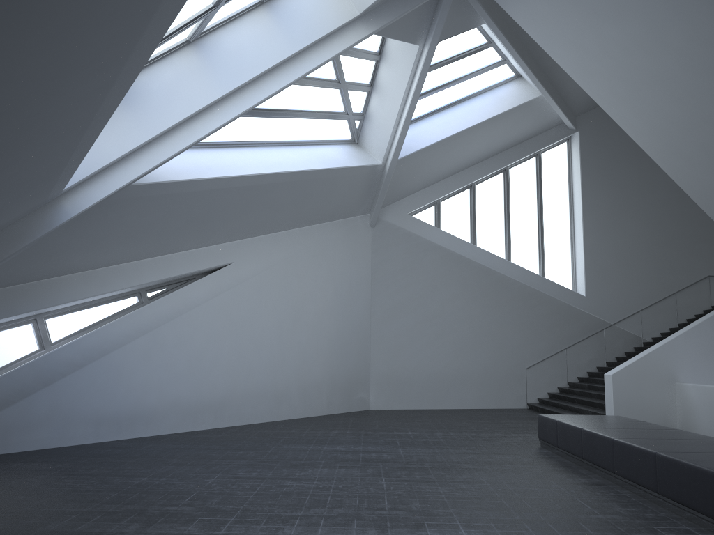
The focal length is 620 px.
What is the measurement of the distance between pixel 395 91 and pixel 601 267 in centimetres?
1027

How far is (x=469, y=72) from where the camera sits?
60.3 ft

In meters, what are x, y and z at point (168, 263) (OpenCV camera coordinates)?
(-3.90, -0.08, 12.77)

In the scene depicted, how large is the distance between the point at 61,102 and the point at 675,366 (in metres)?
13.7

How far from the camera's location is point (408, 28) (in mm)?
13720

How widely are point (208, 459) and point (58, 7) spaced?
7.52 metres

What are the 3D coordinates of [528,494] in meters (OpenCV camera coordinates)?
(2.00, 2.64, 7.18)

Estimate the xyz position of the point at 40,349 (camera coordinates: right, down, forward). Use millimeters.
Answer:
(-5529, 1432, 10811)

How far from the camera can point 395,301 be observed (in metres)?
19.2

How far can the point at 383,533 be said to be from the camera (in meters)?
5.48

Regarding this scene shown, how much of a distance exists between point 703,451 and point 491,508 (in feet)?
8.25

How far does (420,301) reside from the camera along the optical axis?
1939 centimetres

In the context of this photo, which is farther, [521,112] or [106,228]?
[521,112]

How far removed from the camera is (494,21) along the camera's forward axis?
1493 cm

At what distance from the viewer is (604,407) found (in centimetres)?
1537

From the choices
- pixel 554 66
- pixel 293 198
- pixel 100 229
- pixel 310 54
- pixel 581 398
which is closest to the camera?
pixel 100 229

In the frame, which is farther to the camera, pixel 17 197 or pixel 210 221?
pixel 210 221

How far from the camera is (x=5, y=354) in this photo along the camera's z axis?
409 inches

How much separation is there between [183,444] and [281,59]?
7.03 metres

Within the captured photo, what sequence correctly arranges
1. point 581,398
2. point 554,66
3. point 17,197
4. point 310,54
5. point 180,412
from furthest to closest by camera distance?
point 554,66
point 581,398
point 180,412
point 310,54
point 17,197

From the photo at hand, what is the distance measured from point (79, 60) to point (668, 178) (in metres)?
22.8

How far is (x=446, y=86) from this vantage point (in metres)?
18.2

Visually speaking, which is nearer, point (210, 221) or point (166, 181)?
point (166, 181)
